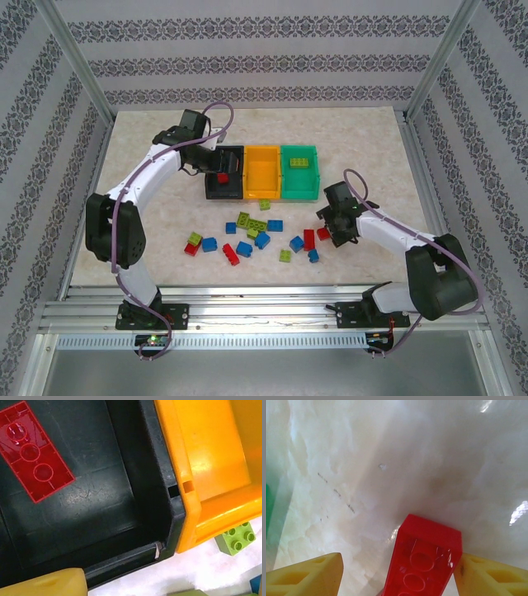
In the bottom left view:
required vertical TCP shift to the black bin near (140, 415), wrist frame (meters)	up by 0.03
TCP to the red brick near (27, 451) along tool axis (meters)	0.11
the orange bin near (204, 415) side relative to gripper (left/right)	right
